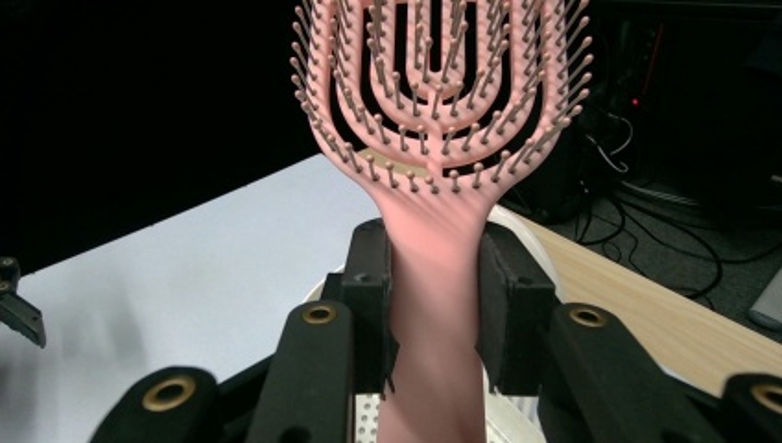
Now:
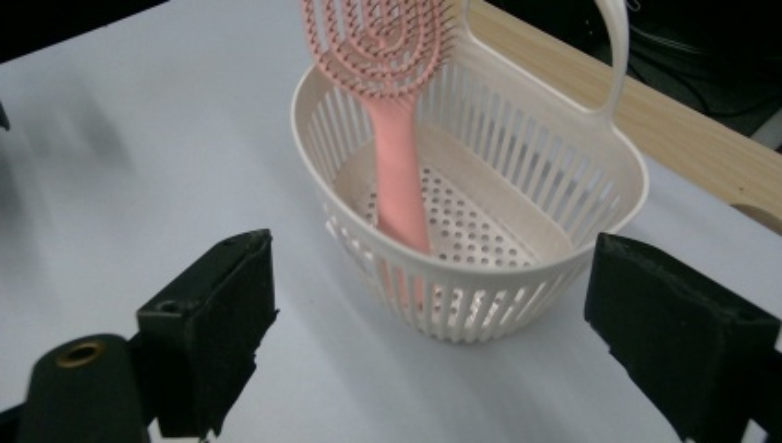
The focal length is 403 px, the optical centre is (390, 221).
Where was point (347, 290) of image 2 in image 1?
out of view
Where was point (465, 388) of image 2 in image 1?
out of view
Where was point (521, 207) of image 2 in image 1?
[511, 416]
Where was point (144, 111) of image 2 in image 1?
[168, 308]
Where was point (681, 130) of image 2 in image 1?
[669, 315]
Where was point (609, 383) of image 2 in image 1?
out of view
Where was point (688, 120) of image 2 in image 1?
[674, 305]
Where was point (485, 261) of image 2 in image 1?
out of view
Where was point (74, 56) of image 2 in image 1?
[119, 256]
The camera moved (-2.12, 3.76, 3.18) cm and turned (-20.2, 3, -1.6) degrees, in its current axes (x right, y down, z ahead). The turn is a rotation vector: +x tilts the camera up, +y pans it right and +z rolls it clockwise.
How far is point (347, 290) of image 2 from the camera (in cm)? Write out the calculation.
In image 1: out of view, so can't triangulate
Depth ≈ 24.2 cm
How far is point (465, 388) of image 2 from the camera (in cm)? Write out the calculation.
In image 1: out of view, so can't triangulate
Depth ≈ 20.7 cm
